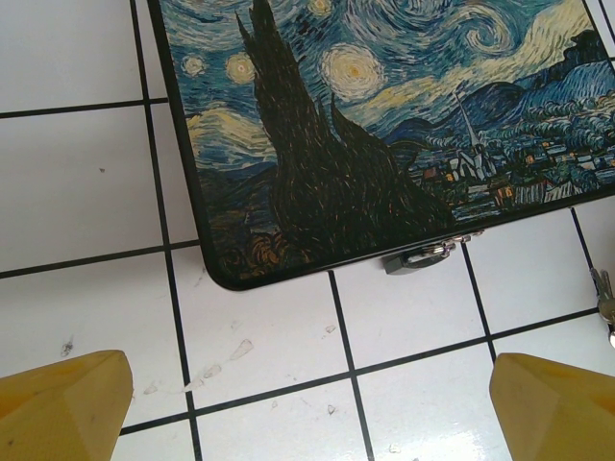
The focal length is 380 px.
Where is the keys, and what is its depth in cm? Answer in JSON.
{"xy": [604, 293], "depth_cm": 28.1}
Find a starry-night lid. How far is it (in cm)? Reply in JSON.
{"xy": [365, 125], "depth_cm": 18.0}
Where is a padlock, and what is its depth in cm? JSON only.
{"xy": [421, 256], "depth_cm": 21.1}
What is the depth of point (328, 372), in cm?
23.8
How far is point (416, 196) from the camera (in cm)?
17.7
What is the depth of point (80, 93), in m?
0.246
